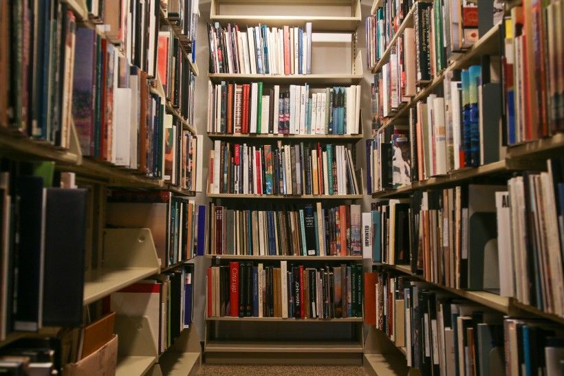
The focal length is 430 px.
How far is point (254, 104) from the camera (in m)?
2.822
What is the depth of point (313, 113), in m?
2.848
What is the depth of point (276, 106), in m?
2.828
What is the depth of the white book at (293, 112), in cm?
284.0
